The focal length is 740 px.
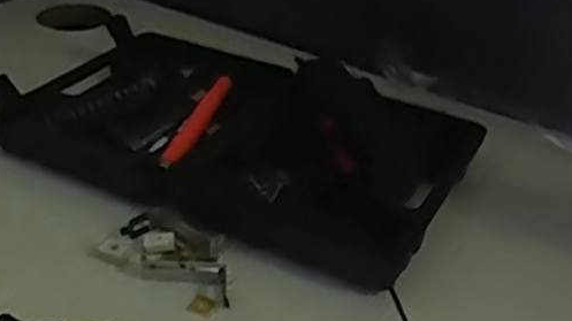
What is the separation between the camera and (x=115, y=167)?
0.54 meters

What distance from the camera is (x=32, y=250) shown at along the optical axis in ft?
1.59

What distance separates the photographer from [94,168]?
1.773 ft

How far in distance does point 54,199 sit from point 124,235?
75mm

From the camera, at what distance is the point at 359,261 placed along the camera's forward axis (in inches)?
18.16

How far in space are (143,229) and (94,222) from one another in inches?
1.34

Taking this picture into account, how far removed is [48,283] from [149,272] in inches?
2.57

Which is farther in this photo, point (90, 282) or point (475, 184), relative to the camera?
point (475, 184)

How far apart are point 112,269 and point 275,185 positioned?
0.13 m

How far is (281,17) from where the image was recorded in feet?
2.85

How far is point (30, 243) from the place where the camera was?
0.49m

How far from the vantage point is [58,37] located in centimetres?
76.1

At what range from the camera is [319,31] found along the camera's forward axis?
2.703ft

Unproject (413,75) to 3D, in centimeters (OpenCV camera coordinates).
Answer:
(11.9, -7.9, 69.2)

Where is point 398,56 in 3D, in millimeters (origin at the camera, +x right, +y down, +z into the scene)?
(106, -98, 700)

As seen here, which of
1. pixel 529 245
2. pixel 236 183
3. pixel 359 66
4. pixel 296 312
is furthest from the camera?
pixel 359 66

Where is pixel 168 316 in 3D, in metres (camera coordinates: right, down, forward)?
(-0.069, 0.092, 0.429)

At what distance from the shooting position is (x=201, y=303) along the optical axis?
0.44 m

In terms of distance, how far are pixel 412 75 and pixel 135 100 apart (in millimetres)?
262

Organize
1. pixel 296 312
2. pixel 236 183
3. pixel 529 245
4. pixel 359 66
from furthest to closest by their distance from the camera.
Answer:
pixel 359 66 → pixel 529 245 → pixel 236 183 → pixel 296 312

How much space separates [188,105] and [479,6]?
0.26 metres

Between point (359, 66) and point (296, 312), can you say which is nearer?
point (296, 312)

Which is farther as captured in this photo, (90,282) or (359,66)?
(359,66)
